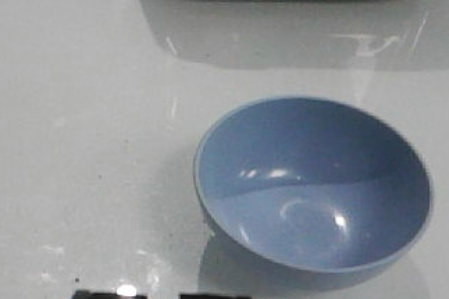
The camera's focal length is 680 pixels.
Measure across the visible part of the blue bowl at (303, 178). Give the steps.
Real span ~ 13.4 cm
Edge pixels: (198, 146), (425, 222)
Apparent span = sqrt((425 - 198)**2 + (222 - 146)**2) = 239 px
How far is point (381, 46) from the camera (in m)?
0.561
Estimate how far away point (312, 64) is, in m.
0.546
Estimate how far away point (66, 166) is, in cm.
47.4
